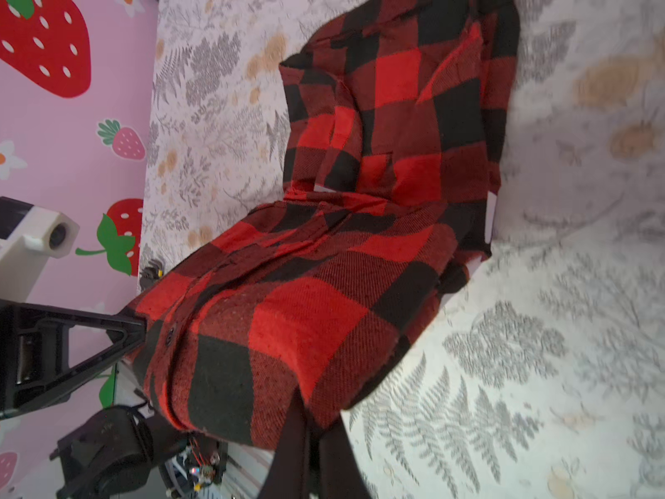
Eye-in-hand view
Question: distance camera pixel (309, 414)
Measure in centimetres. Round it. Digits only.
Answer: 8

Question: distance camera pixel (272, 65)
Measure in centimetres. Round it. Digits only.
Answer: 36

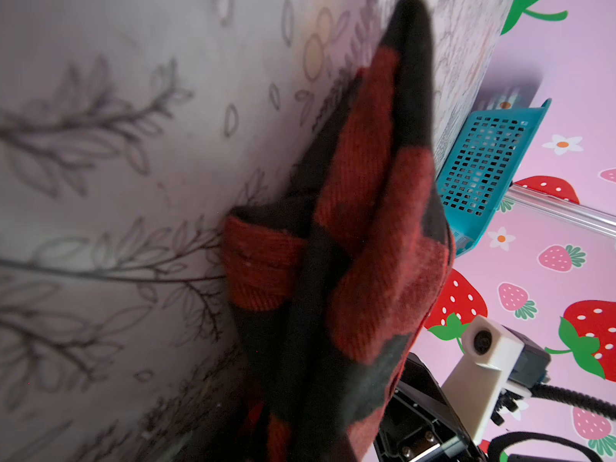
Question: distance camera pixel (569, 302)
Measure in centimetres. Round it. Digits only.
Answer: 63

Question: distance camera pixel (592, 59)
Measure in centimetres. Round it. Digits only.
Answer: 39

